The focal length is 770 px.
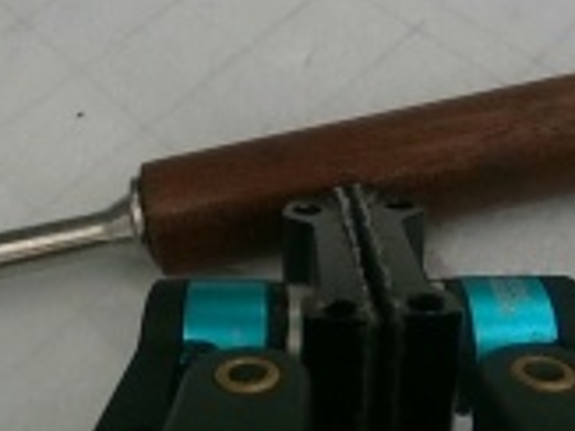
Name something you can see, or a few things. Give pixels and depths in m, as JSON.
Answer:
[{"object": "wooden handle", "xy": [562, 132], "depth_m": 0.110}]

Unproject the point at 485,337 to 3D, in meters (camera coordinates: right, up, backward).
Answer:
(0.019, -0.012, -0.075)

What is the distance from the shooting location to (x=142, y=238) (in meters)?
0.114

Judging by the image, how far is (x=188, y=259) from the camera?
104mm

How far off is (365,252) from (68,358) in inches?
2.02

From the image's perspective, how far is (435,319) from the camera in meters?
0.072

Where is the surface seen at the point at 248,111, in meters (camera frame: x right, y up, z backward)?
(-0.007, 0.018, -0.132)

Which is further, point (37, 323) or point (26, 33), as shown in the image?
point (26, 33)

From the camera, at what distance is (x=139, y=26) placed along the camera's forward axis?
14.5 cm

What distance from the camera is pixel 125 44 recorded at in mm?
142

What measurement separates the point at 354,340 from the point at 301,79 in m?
0.072

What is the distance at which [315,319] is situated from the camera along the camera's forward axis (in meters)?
0.072

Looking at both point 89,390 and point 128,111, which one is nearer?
point 89,390

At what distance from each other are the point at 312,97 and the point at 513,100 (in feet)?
0.116

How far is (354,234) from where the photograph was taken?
0.087 meters

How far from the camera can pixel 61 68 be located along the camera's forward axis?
14.0cm

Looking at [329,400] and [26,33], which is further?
[26,33]
